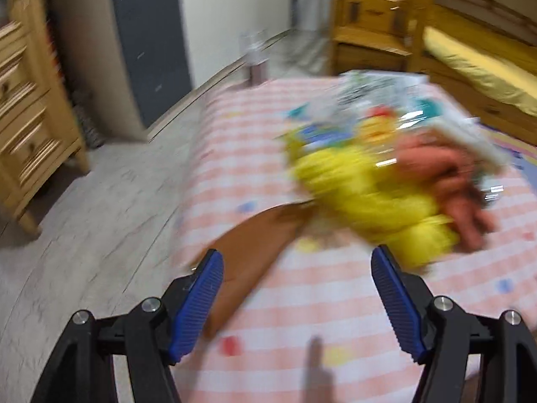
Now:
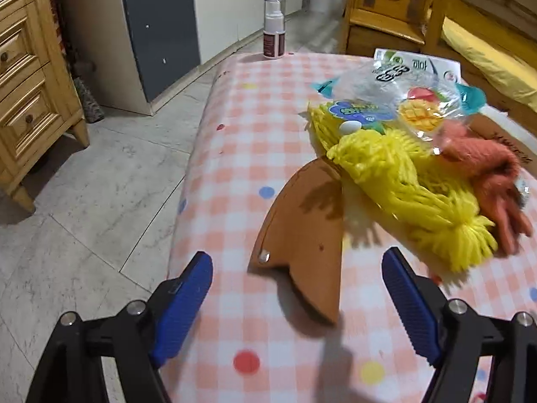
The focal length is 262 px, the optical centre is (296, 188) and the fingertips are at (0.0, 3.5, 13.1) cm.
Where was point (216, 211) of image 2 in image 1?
[206, 226]
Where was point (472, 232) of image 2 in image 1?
[422, 232]
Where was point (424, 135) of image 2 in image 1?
[378, 148]
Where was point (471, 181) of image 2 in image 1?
[423, 186]
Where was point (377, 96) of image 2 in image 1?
[341, 117]
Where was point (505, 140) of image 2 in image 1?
[455, 145]
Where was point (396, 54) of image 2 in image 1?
[363, 75]
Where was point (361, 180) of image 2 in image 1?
[319, 193]
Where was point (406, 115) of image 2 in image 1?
[364, 132]
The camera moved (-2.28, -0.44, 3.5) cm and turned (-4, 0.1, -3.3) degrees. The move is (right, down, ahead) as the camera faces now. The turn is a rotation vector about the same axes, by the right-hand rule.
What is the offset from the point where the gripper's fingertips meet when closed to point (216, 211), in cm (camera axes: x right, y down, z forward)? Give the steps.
Match in image 1: (206, 226)
Lens distortion: too large to triangulate
Depth by eye ≈ 18.7 cm
Right of the camera ≈ -5.9 cm
Down from the camera ≈ 1.7 cm
Offset = (right, down, depth) - fingertips = (-5.9, 1.7, 18.7) - (0.0, 3.5, 13.1) = (-5.9, -1.8, 5.6) cm
Would the fingertips close on that exact spot? no
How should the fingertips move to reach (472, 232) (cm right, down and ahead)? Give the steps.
Match in image 1: (422, 232)
Lens distortion: too large to triangulate
Depth by eye ≈ 14.0 cm
Right of the camera ≈ 11.4 cm
Down from the camera ≈ 2.8 cm
Offset = (right, down, depth) - fingertips = (11.4, 2.8, 14.0) - (0.0, 3.5, 13.1) = (11.4, -0.7, 0.9) cm
Would the fingertips close on that exact spot? no
